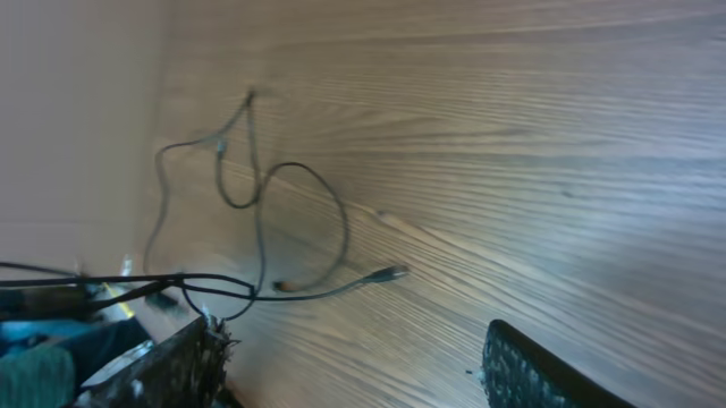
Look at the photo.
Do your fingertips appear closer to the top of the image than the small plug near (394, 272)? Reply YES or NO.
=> NO
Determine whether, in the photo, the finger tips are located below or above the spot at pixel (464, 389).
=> above
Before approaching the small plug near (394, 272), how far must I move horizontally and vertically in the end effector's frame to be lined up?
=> 3.8 cm to the right, 18.0 cm down
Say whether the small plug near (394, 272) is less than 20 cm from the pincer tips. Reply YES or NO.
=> NO
